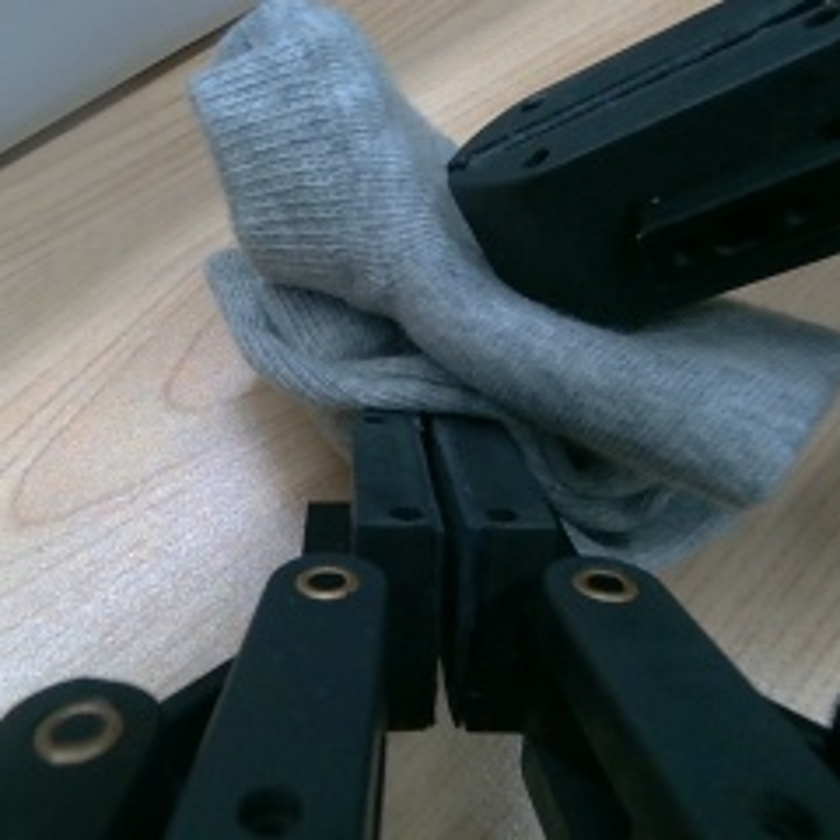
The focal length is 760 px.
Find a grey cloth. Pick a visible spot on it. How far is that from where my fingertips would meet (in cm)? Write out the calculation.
Where the fingertips would meet: pixel (411, 471), depth ≈ 11.4 cm
Grey cloth: pixel (659, 414), depth ≈ 7.1 cm
Forward = object depth − fingertip depth = 7.1 − 11.4 = -4.3 cm
Right of the fingertips ≈ 2.0 cm
Down from the fingertips ≈ -0.8 cm
Total distance = √(forward² + right² + down²) = √((-4.3)² + 2.0² + (-0.8)²) = 4.8 cm
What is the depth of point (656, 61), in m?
0.080
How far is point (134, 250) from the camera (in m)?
0.145
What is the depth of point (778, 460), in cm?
6.7
